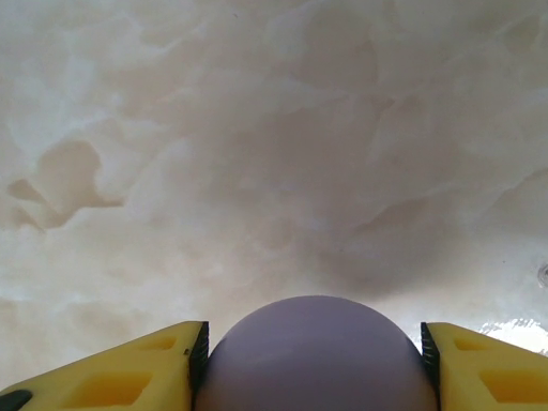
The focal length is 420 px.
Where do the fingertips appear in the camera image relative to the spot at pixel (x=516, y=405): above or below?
above
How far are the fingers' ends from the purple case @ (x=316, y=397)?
1.9 cm
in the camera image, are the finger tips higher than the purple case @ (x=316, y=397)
yes
